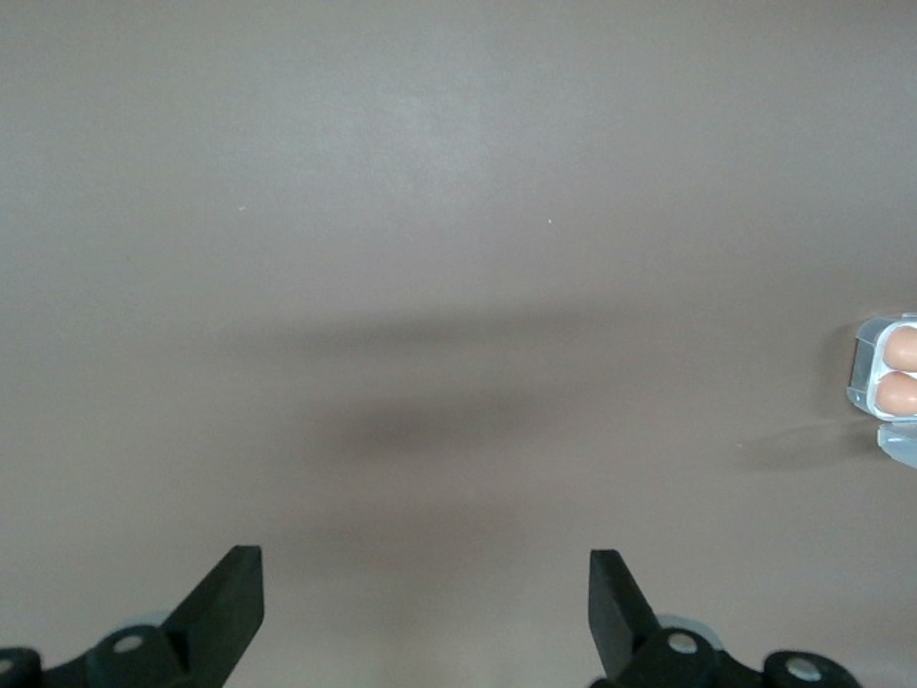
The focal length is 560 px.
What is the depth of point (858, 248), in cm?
53.6
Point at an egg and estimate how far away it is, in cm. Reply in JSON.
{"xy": [896, 393], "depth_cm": 52.7}
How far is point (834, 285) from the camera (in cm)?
54.3
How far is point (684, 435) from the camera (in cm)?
56.9
